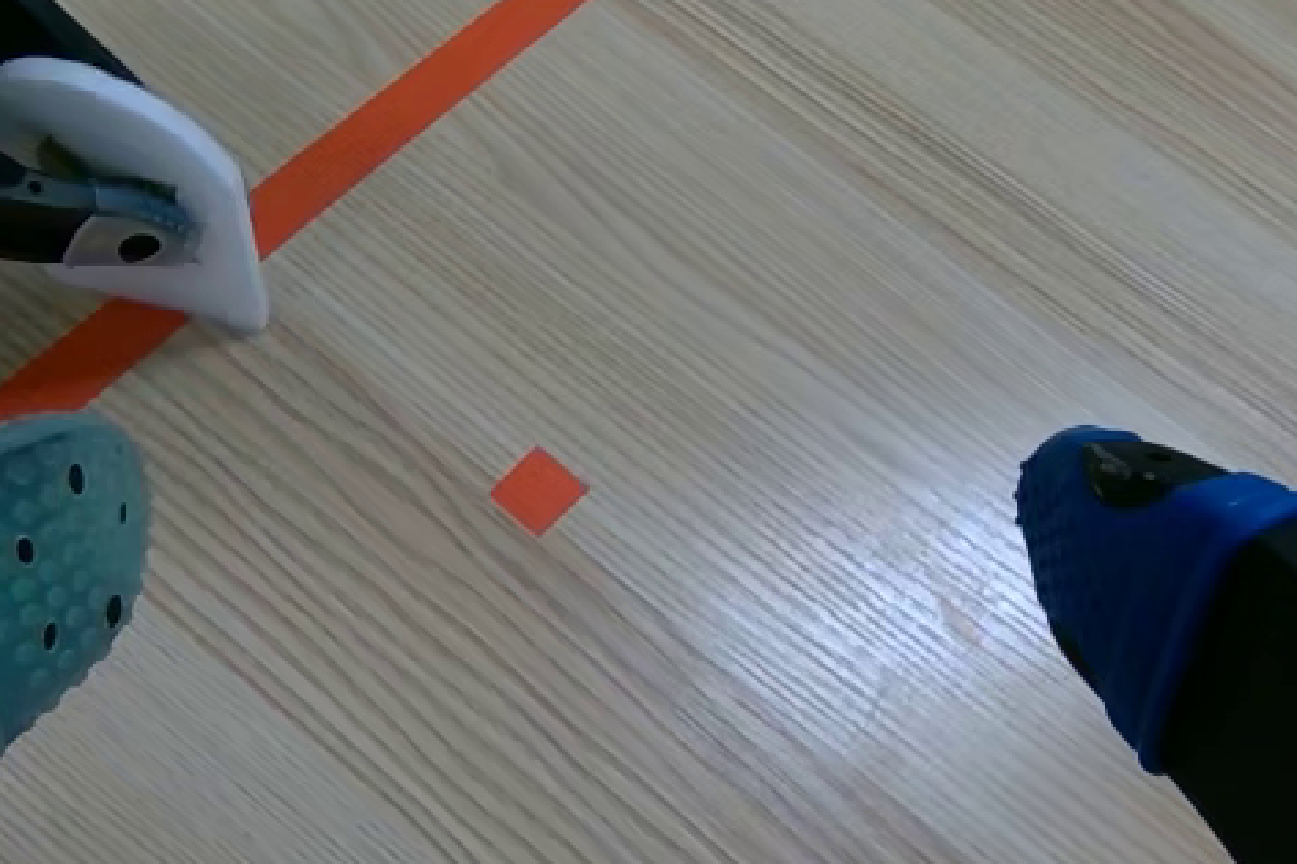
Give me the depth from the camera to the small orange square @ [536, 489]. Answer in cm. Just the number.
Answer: 30.5
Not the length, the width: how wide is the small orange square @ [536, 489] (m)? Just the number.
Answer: 0.020
